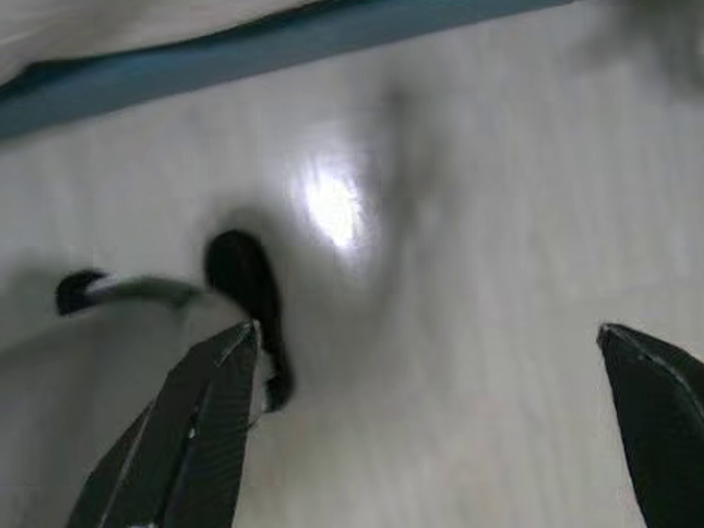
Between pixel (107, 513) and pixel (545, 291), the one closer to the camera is pixel (107, 513).
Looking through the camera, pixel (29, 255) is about twenty-four inches away.
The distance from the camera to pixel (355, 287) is twenty-five inches.
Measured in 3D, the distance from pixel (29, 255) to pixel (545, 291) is twenty-one inches.
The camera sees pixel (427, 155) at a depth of twenty-four inches.
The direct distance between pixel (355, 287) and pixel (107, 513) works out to twenty-two inches.
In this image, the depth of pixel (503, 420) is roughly twenty-five inches.
